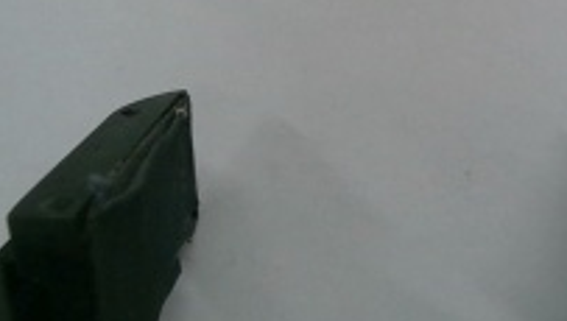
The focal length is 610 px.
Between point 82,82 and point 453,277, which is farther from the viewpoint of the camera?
point 82,82

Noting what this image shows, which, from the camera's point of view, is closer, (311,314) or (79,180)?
(79,180)

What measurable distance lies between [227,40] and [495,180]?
58 mm

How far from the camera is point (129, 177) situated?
0.237 ft

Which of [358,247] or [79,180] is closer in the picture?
[79,180]

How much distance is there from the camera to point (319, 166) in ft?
0.36

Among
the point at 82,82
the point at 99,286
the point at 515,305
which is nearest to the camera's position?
the point at 99,286

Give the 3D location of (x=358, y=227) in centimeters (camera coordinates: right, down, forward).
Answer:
(1.3, 1.1, 10.3)

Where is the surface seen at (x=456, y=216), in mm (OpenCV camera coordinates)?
(30, 10, 102)

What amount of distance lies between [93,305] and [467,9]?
0.09m

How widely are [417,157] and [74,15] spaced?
3.01 inches

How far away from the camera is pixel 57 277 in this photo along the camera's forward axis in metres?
0.07

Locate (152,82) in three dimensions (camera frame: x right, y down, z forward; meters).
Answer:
(-0.025, -0.015, 0.120)

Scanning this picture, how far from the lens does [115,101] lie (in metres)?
0.12

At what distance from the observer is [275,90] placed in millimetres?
116

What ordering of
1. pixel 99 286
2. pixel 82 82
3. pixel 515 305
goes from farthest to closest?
pixel 82 82 → pixel 515 305 → pixel 99 286

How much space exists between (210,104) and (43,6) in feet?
0.15

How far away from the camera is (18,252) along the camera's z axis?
6.6 cm

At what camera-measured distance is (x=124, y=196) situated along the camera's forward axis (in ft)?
0.23

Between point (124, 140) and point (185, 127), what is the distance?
1.2 centimetres

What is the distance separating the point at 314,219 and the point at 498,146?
3.5 centimetres

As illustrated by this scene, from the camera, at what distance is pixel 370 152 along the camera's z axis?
10.8 cm

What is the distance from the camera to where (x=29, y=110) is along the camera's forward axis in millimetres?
121
